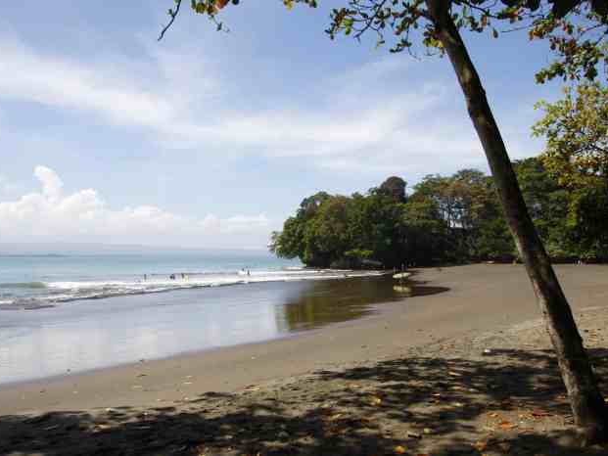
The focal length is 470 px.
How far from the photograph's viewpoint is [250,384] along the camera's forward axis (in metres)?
7.93

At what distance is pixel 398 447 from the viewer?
13.7 feet

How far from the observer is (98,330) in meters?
17.1

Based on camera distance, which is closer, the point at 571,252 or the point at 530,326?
the point at 571,252

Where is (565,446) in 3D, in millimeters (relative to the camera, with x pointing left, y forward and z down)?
(-2080, 3735, 1741)

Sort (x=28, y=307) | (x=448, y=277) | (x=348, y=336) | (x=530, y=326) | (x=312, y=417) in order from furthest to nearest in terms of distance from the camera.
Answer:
1. (x=448, y=277)
2. (x=28, y=307)
3. (x=348, y=336)
4. (x=530, y=326)
5. (x=312, y=417)

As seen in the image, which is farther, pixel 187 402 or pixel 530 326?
pixel 530 326

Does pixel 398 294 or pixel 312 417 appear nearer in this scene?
pixel 312 417

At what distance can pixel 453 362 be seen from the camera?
7497mm

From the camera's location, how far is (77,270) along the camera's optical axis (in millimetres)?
77226

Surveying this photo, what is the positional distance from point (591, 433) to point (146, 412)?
15.6ft

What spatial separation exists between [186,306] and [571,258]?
39353mm

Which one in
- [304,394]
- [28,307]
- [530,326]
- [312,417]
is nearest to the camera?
[312,417]

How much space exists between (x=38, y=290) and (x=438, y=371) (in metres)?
37.0

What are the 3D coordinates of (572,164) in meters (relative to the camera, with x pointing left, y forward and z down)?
(-8.02, 14.04, -1.89)

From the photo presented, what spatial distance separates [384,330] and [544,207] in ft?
136

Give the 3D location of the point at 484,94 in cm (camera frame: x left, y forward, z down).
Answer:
(-160, 419, -119)

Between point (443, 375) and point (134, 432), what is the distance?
410cm

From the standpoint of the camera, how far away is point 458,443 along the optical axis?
13.6ft

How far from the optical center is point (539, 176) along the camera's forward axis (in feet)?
160

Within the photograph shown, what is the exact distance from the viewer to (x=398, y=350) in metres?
9.64

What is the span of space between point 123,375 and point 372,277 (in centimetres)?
3549

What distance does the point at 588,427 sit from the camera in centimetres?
370
